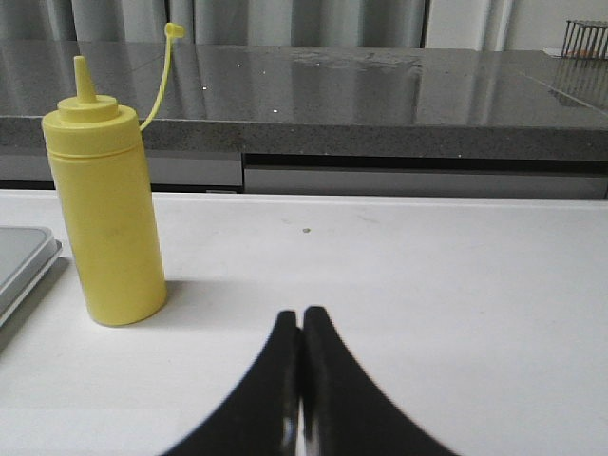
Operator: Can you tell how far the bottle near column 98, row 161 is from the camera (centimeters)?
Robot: Around 31.2 cm.
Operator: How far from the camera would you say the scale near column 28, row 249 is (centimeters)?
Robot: Around 40.6 cm.
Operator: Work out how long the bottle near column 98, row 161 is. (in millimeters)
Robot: Around 200 mm.
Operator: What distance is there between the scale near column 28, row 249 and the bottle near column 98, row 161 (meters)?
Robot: Around 0.151 m.
